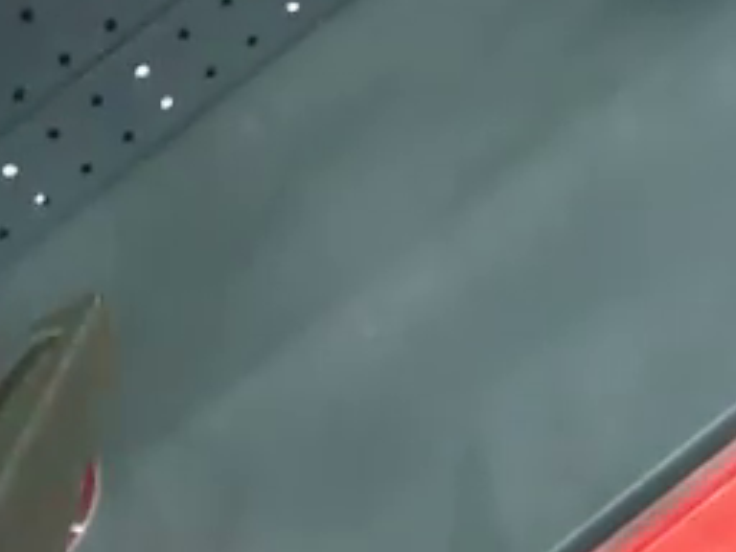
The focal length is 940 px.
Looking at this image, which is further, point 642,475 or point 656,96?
point 656,96

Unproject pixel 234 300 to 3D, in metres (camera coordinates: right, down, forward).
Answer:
(-0.052, 0.011, 0.380)

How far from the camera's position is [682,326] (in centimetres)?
28.5

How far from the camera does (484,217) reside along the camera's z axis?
0.350 metres

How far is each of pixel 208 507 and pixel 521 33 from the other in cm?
23.3

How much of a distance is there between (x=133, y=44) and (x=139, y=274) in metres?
0.104

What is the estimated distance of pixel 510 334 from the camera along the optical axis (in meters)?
0.312

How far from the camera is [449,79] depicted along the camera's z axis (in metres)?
0.407

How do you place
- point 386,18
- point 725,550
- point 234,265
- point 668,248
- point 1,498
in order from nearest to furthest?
1. point 1,498
2. point 725,550
3. point 668,248
4. point 234,265
5. point 386,18

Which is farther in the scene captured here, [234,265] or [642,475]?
[234,265]

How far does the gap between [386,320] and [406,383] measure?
1.18 inches

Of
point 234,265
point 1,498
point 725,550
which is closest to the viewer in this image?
point 1,498

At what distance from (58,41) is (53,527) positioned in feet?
1.158

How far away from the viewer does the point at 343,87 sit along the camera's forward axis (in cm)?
43.4

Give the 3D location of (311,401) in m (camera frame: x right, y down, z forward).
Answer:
(-0.019, 0.045, 0.331)

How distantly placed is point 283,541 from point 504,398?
8.6cm

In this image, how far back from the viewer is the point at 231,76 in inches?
18.29

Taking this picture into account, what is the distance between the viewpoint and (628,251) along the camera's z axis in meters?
0.312

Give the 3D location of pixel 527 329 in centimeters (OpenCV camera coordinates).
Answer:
(5.3, 1.8, 31.0)

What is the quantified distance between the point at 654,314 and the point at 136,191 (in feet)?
0.852

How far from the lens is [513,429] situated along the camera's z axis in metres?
0.289

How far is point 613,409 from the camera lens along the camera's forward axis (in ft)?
0.911

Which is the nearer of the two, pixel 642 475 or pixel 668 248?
pixel 642 475
